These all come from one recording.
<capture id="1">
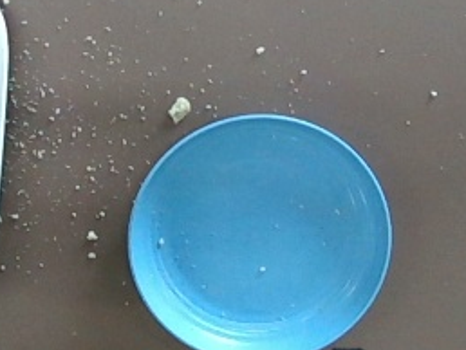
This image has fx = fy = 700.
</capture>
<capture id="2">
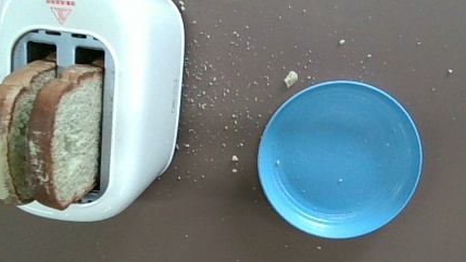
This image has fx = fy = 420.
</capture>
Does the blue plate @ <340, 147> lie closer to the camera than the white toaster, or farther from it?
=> farther
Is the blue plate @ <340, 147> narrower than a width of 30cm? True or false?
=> true
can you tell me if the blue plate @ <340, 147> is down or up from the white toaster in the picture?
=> down
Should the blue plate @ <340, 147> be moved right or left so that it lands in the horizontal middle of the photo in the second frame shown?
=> left
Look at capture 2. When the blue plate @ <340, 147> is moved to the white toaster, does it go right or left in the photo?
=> left
